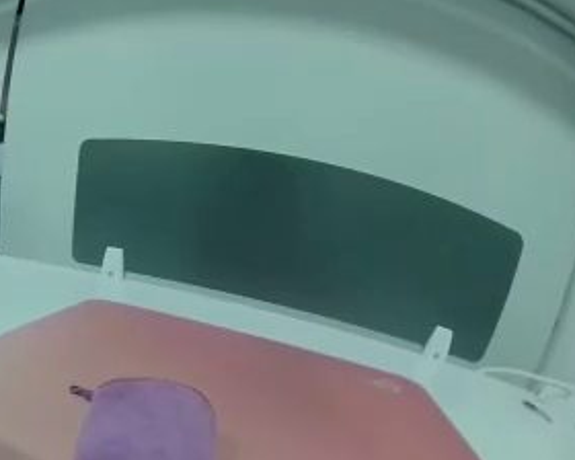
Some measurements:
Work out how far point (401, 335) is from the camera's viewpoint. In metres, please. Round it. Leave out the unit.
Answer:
0.54
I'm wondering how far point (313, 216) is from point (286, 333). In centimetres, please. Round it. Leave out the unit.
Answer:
19
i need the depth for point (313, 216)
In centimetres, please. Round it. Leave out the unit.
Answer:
53
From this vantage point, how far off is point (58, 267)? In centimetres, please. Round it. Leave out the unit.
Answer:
50
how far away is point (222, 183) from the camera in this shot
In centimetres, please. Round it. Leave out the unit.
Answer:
52
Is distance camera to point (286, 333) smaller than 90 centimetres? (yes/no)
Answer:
yes
